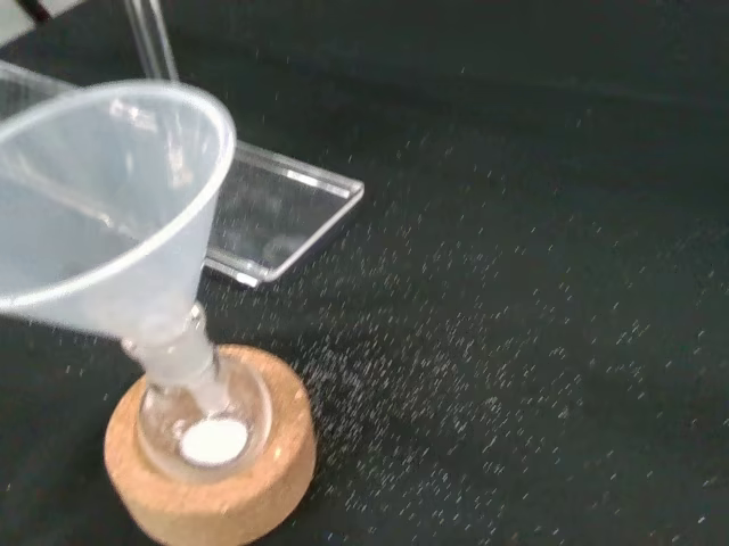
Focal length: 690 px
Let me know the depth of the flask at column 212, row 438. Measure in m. The depth is 0.258 m.
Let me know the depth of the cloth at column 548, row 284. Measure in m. The depth is 0.360 m.
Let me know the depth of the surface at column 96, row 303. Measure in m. The depth is 0.180 m.
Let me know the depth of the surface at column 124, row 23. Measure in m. The depth is 0.621 m.
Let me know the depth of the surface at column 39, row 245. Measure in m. The depth is 0.209 m.
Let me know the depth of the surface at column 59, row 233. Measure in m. The depth is 0.213 m.
